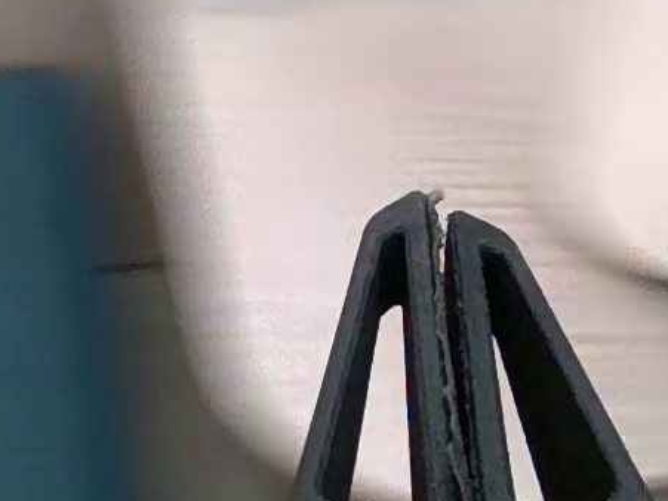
Query: Give me the depth of the spot at 67,251.
Result: Its depth is about 1.110 metres.
Query: What's the distance from my viewpoint to the spot at 160,215?
Result: Roughly 1.790 metres.
Query: Along the viewing direction, how far away is the spot at 97,291?
Result: 1.057 metres from the camera.
Query: Distance of the spot at 70,122 from the lens?
Result: About 1.343 metres.
